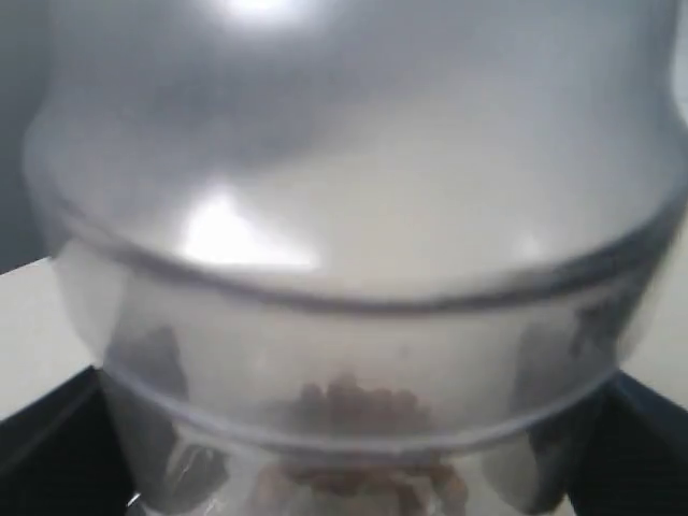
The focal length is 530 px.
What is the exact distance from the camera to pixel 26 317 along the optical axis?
41.6 cm

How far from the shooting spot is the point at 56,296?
436mm

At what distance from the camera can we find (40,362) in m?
0.384
